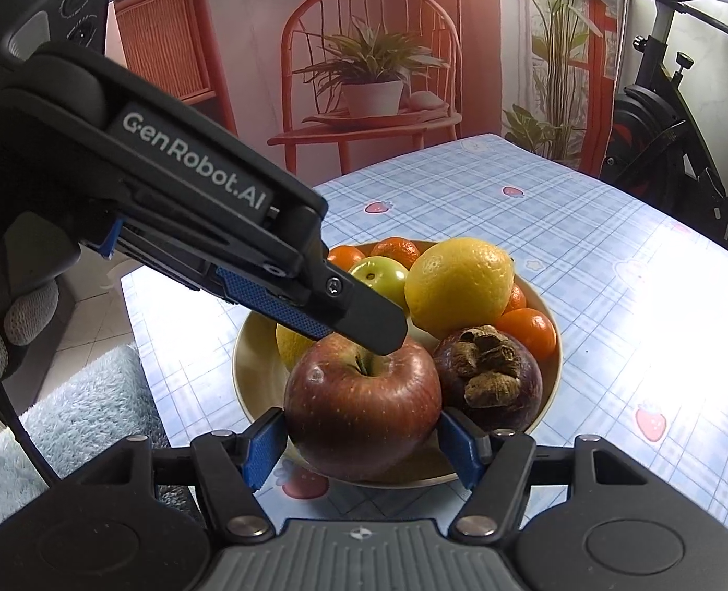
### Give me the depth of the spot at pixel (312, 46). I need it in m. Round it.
0.71 metres

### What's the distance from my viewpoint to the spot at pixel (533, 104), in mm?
858 millimetres

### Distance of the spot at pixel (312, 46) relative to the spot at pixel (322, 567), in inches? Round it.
35 inches

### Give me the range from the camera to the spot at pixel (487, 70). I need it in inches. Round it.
31 inches

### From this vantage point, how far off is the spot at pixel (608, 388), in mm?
199 millimetres

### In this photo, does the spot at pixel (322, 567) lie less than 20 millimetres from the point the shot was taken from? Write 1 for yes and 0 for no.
0

